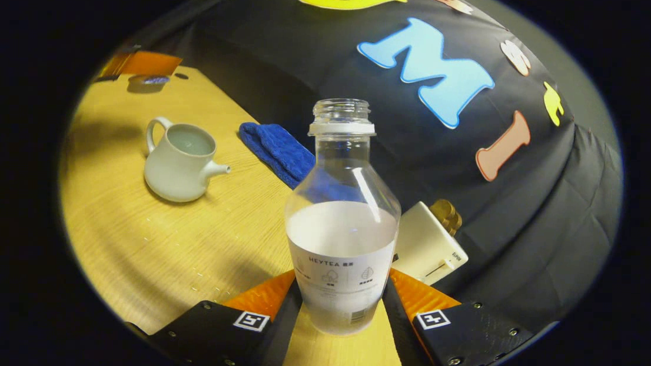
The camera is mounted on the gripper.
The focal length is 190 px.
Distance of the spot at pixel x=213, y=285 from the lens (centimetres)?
12.2 cm from the camera.
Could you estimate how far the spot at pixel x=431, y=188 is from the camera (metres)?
Roughly 0.463 m from the viewpoint.
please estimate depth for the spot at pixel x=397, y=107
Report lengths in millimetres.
Roughly 401 mm from the viewpoint.
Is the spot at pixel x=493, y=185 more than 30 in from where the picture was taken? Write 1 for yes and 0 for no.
0
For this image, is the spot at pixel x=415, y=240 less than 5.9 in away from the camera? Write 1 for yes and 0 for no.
0
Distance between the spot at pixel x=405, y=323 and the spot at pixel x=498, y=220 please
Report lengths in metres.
Somewhere around 0.705 m.
